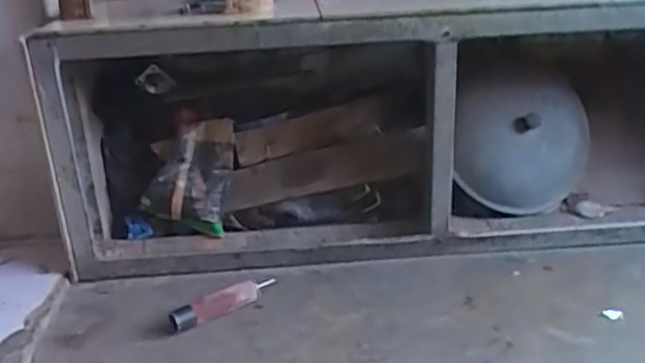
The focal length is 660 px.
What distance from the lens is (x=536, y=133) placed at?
110.8 centimetres

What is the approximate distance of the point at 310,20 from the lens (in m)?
0.959

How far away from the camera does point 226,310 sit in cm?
95.9

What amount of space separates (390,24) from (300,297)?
0.423 metres

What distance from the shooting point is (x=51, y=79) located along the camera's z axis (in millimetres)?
1019

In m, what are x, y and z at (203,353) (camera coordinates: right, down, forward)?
(-0.158, 0.230, 0.884)

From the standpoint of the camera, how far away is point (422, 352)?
33.92 inches

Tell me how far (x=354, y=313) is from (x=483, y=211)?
30.1 cm

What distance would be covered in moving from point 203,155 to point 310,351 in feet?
1.339

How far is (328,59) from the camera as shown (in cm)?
107.3

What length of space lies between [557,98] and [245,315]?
25.43 inches

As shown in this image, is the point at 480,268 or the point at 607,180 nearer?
the point at 480,268

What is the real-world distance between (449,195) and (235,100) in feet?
1.262

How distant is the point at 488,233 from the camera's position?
109.5 centimetres

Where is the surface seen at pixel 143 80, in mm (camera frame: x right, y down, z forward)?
(-305, -172, 1132)

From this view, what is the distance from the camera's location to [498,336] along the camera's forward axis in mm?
884

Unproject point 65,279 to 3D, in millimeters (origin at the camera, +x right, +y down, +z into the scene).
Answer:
(-407, 155, 1050)

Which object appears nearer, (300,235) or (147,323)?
(147,323)

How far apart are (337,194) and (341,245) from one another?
0.097 metres

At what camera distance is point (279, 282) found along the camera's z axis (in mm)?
1015

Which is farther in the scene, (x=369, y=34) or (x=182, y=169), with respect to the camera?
(x=182, y=169)
